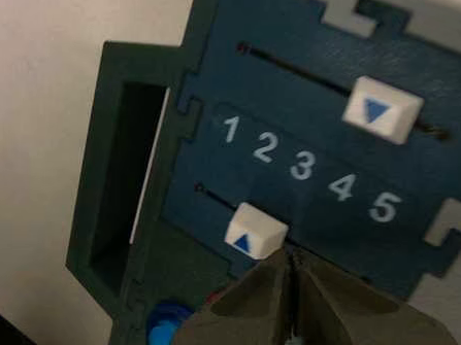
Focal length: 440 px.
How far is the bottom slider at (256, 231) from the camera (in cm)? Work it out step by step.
Actual size ≈ 1.6 cm
Edge pixels: (244, 253), (266, 214)
Apparent size = √((266 - 244)² + (253 - 214)²) = 45 px
Distance from the camera = focal length · actual size / apparent size = 440 · 1.6 / 45 = 15.6 cm
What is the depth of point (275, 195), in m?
0.15
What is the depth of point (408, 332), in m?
0.08
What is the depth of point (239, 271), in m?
0.17
